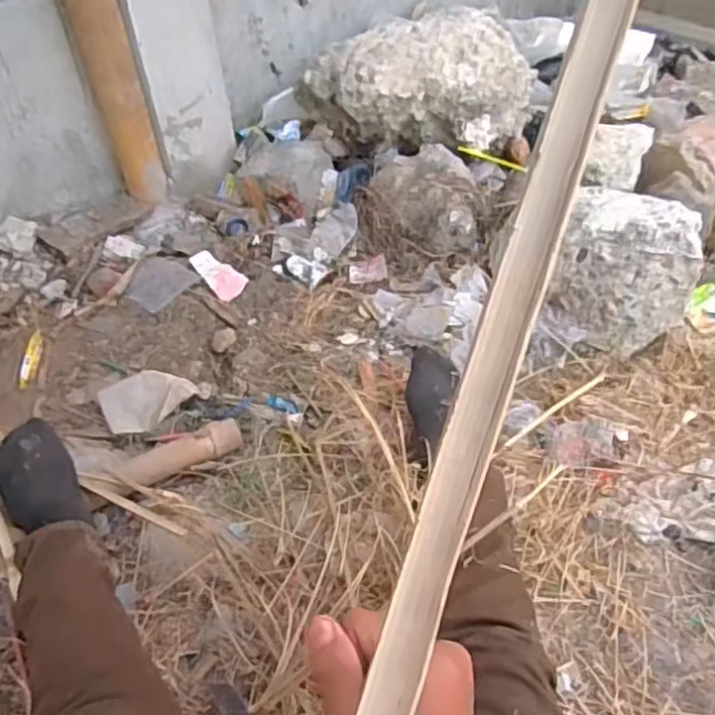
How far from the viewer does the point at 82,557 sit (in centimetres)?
79.9

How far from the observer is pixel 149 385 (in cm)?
112.1

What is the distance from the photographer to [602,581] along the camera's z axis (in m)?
0.888

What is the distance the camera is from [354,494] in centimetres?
97.7

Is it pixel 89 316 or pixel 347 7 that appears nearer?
pixel 89 316

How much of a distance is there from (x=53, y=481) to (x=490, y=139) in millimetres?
1026

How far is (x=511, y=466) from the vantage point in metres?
0.998

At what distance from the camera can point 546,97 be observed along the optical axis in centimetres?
162.6

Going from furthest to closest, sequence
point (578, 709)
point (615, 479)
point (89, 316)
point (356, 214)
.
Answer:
1. point (356, 214)
2. point (89, 316)
3. point (615, 479)
4. point (578, 709)

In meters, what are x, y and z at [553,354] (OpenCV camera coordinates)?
(0.340, 0.002, 1.186)

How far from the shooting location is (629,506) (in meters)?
0.975

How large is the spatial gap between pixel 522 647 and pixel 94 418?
811 mm

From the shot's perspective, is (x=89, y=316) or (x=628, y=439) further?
(x=89, y=316)

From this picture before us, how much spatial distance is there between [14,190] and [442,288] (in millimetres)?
884

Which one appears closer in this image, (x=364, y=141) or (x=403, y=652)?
(x=403, y=652)

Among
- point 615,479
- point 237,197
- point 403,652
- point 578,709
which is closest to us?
point 403,652

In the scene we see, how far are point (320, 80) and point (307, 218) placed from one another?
10.84 inches

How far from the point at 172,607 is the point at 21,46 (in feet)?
3.499

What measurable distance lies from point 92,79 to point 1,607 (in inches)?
38.98

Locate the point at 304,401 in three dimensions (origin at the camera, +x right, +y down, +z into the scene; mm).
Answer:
(-86, 79, 1133)

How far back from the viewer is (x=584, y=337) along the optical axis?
1.172 meters

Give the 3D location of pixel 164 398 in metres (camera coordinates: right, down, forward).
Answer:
(-0.312, 0.073, 1.115)

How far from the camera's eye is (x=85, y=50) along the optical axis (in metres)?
1.352
